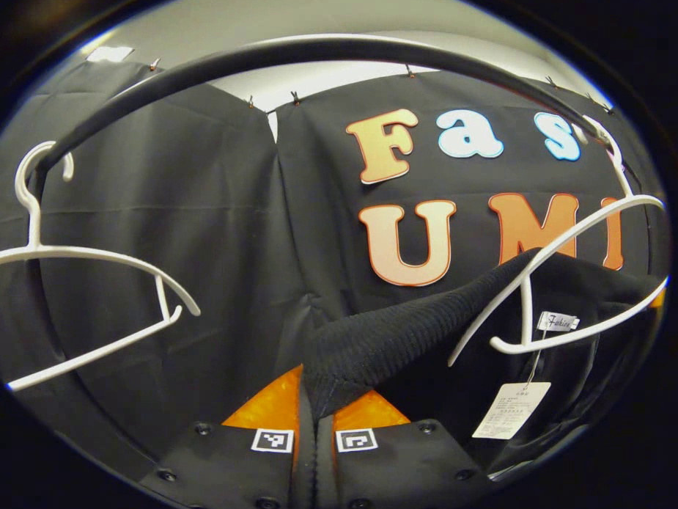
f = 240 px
| point (352, 389) depth (from camera) | 90 mm. |
| point (331, 419) depth (from camera) | 73 mm. |
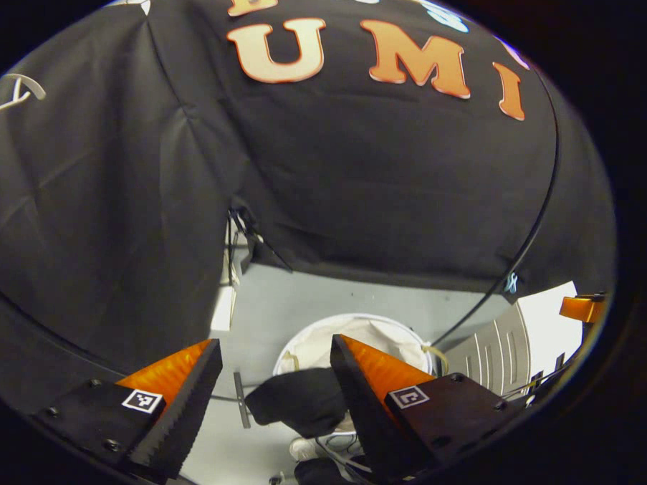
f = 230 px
| point (411, 289) depth (from camera) | 1242 mm. |
| point (423, 139) depth (from camera) | 681 mm. |
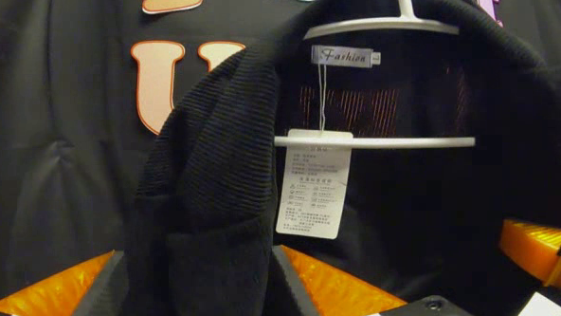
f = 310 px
| point (358, 176) depth (from camera) | 231 mm. |
| point (167, 21) depth (from camera) | 757 mm. |
